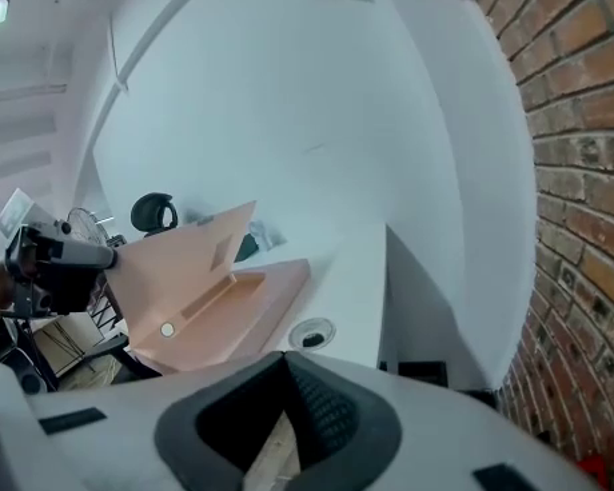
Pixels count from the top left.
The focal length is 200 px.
Operator: For the spot at column 183, row 120 and the spot at column 333, row 167, how much farther from the camera is the first? In meters, please.
Robot: 0.120 m.
Operator: Work out which of the spot at column 447, row 207 and the spot at column 122, row 124 is closer to the camera.
Robot: The spot at column 447, row 207.
Operator: Find the distance between the spot at column 342, row 128 and the spot at column 180, row 222. In meters, please.
Robot: 0.965 m.
Operator: Report the depth value at the spot at column 224, row 107. In meters, please.
Robot: 0.674 m.
